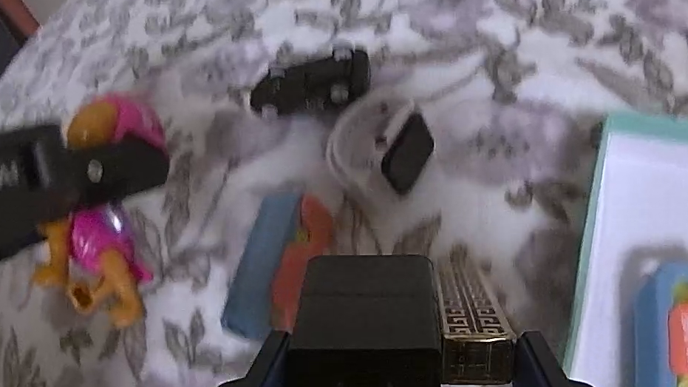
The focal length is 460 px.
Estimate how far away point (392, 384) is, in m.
0.10
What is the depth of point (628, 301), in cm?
16.6
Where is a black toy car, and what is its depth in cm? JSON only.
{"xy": [332, 81], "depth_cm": 23.2}
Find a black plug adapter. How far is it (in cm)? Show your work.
Location: (364, 345)
Endpoints: (288, 347), (441, 346)
Span in the image = √((441 − 288)² + (347 − 346)²) = 153 px
True span ≈ 3.6 cm
Depth = focal length × true span ÷ span in the image = 460 × 3.6 ÷ 153 = 10.8 cm
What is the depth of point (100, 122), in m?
0.13
